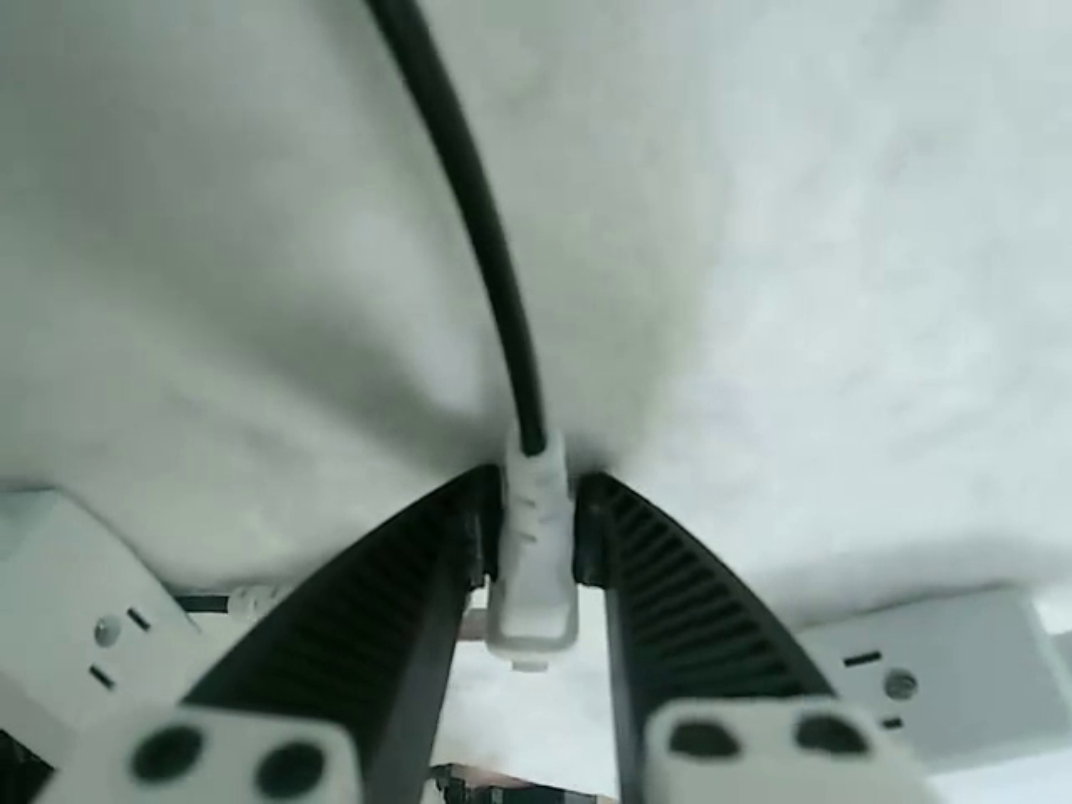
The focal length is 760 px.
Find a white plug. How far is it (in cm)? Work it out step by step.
Location: (533, 593)
Endpoints: (499, 551), (572, 551)
Size in the image = 572 - 499 = 73 px
True size ≈ 1.1 cm
Depth = focal length · true size / size in the image = 760 · 1.1 / 73 = 11.5 cm
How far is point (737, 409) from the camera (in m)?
0.101
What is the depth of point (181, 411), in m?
0.113
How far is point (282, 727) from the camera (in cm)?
7.5
